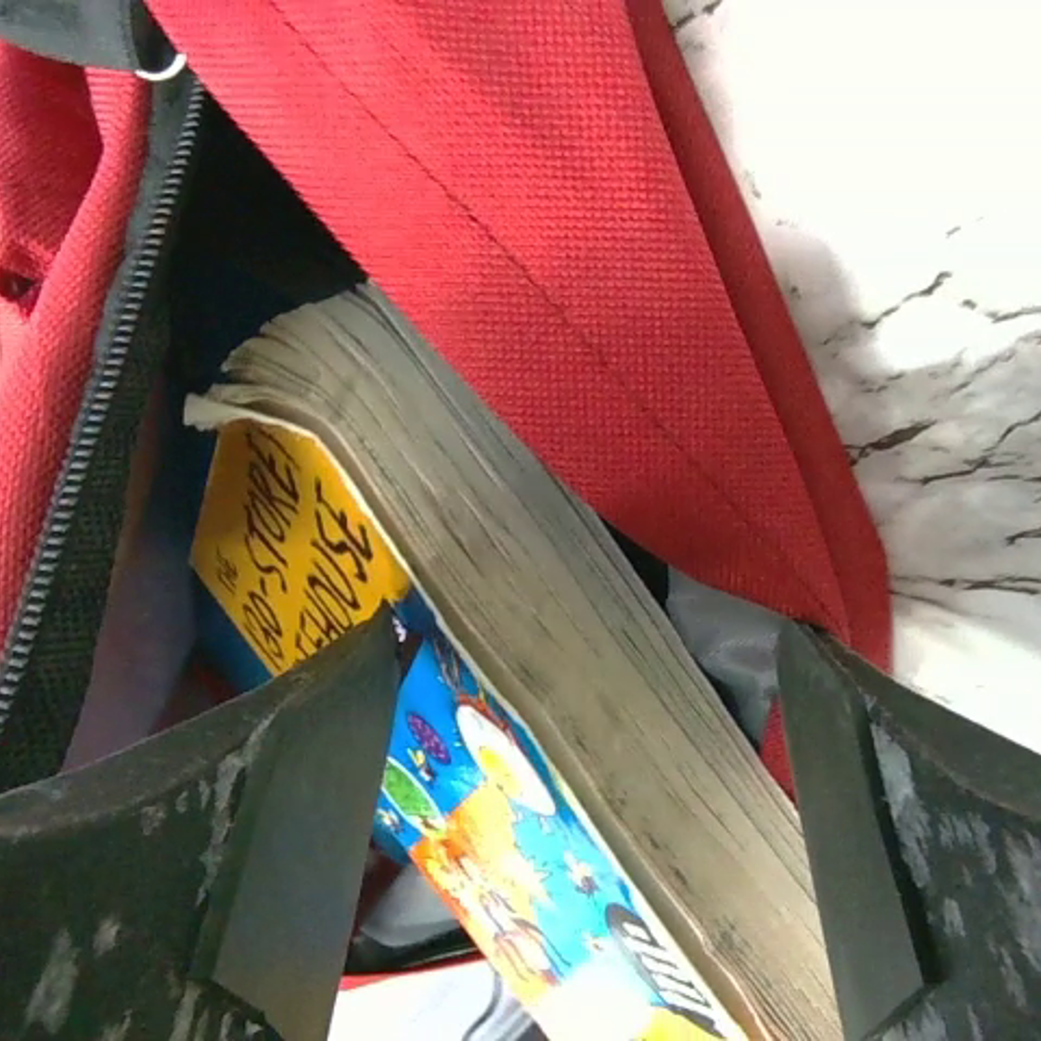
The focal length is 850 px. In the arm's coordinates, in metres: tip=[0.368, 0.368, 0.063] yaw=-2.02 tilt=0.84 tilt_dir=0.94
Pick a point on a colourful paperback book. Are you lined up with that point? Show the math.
Colourful paperback book: pixel (296, 564)
Where the gripper would land if lowered straight down: (587, 637)
Gap right in the image ≈ -0.055 m
Gap up in the image ≈ -0.003 m
Image right, in the arm's axes = (cos(yaw), sin(yaw)) = (cos(-2.02), sin(-2.02)) = (-0.434, -0.901)
Image up, in the arm's axes = (-sin(yaw), cos(yaw)) = (0.901, -0.434)
Move = gap right × image right + gap up × image up = -0.055 × (-0.434, -0.901) + (-0.003) × (0.901, -0.434) = (0.021, 0.051) m
Target = tip + move = (0.368, 0.368) + (0.021, 0.051) = (0.389, 0.419) m
Distance to move = √(0.021² + 0.051²) = 0.055 m
Lined up (within 0.02 m)? 0.055 ≥ 0.02, so no
